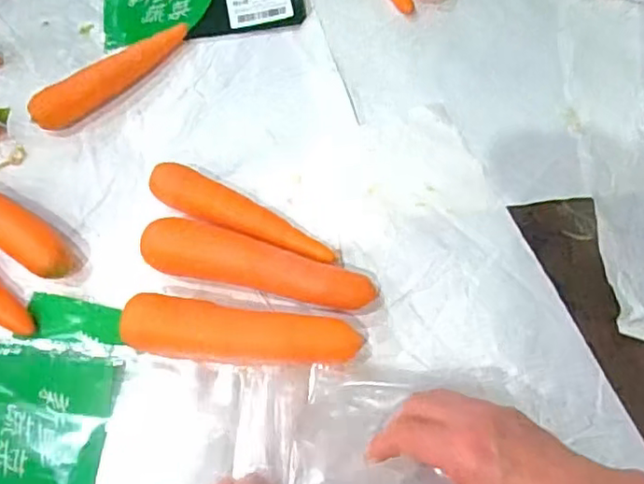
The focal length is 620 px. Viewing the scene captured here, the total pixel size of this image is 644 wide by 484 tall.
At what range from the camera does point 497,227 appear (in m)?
0.50

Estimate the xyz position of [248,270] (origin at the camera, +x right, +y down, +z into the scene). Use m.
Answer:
(-0.053, 0.020, 0.446)

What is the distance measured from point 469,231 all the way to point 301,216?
0.14 metres

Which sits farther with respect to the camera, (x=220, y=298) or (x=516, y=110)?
(x=516, y=110)

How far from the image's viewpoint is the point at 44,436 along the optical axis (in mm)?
436

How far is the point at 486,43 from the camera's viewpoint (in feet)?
1.89

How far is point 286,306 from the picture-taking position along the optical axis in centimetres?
47.6

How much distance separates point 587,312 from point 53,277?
1.342 ft

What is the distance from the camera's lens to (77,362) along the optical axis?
1.491 ft

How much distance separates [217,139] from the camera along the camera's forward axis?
537mm

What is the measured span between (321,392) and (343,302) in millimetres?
67

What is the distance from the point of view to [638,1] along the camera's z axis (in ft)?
1.94

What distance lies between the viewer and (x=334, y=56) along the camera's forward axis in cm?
56.9

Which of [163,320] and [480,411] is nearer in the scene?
[480,411]

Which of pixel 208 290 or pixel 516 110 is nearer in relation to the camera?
pixel 208 290

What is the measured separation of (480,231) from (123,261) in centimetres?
28.4

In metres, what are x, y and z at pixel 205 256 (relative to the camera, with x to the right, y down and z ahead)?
(-0.083, 0.010, 0.445)

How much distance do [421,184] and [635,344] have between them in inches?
7.90

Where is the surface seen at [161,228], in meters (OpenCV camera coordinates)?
(-0.119, -0.010, 0.460)

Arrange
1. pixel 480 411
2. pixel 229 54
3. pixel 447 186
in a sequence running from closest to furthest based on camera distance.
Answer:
pixel 480 411, pixel 447 186, pixel 229 54

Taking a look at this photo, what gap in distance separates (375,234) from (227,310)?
0.13 meters

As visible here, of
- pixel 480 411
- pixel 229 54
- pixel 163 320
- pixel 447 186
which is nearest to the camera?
pixel 480 411

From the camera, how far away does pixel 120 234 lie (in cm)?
50.0
